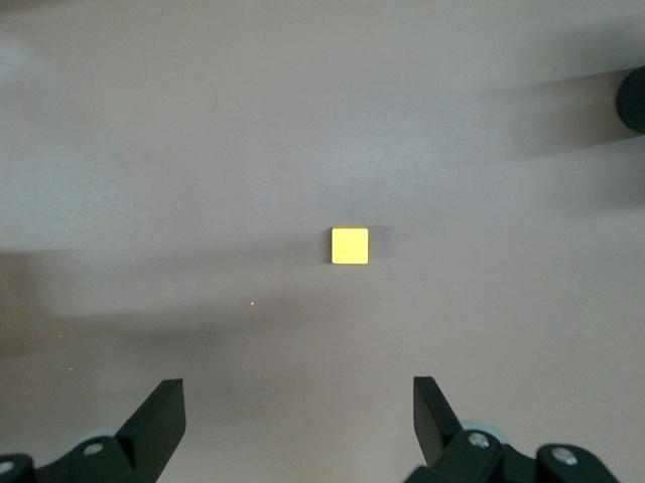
Roughly how far is pixel <596, 358> from the yellow block at <349, 246> in the actual scene, in cm?
Answer:
The yellow block at <349, 246> lies at a distance from pixel <596, 358> of about 43.3 centimetres.
Estimate the true distance between pixel <340, 346> and pixel <308, 256>. (in cm)
Answer:
The Euclidean distance from pixel <340, 346> to pixel <308, 256> measures 15.2 centimetres.
what's the real distance pixel <531, 220> to pixel <178, 264>
(in cm)
Answer:
The 3D distance between pixel <531, 220> and pixel <178, 264> comes to 53.9 centimetres.
What distance is pixel <340, 346> from the camera at, in cm?
Answer:
Pixel <340, 346> has a depth from the camera of 61.3 centimetres.
If I'm looking through this camera, how far away is pixel <178, 264>, in cm?
Answer:
From the viewpoint of this photo, pixel <178, 264> is 60.1 centimetres away.
Give me the depth of pixel <370, 301>. (in cm)
Answer:
The camera depth at pixel <370, 301> is 60.3 centimetres.
Not the pixel distance, the real one: how far is pixel <370, 301> from pixel <121, 75>, in cm?
Answer:
Pixel <370, 301> and pixel <121, 75> sit about 49.9 centimetres from each other.
What's the camera depth reading for the yellow block at <349, 246>, in cm?
Answer:
The yellow block at <349, 246> has a depth from the camera of 55.5 centimetres.
